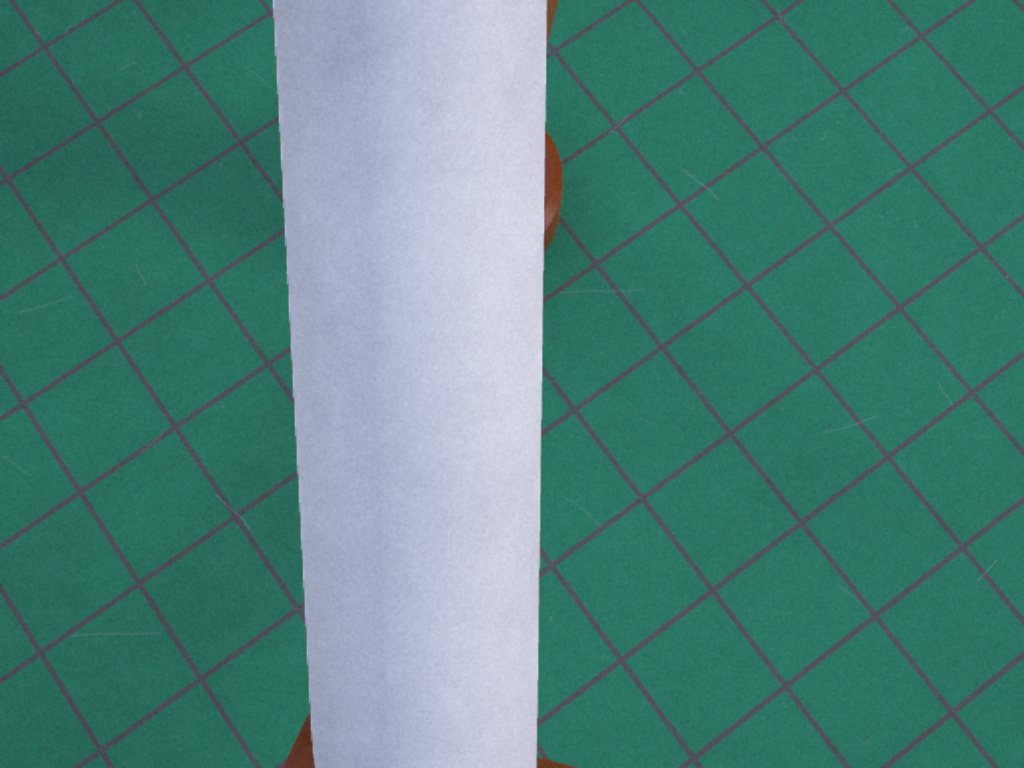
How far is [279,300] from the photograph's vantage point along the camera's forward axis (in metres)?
0.521

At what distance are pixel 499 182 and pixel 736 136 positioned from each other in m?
0.365

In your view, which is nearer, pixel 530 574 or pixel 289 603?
pixel 530 574

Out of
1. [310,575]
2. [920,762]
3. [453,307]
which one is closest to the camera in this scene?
[453,307]

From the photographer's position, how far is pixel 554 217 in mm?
499

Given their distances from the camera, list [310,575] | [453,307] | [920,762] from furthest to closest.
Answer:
[920,762] > [310,575] > [453,307]

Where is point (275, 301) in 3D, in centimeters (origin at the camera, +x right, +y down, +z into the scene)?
(-10.2, -3.6, 52.1)

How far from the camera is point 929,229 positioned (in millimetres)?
528

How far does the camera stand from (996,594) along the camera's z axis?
0.488 metres

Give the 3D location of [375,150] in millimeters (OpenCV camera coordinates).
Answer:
(-22, -37, 190)

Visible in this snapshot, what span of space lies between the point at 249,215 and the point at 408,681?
351 millimetres

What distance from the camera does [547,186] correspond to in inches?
19.53

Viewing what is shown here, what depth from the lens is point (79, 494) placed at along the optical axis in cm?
50.1

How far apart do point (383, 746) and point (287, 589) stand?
0.276m

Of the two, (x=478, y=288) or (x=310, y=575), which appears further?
(x=310, y=575)

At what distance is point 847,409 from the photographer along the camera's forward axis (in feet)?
1.666

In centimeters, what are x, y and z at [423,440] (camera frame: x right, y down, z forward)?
(-1.5, 1.0, 20.5)

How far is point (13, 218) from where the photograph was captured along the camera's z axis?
53.1cm

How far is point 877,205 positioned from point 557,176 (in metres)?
0.146

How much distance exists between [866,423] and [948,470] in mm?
38

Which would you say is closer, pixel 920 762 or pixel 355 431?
pixel 355 431

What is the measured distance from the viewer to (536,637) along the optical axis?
24.0cm

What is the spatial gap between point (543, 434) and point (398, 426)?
0.997 ft
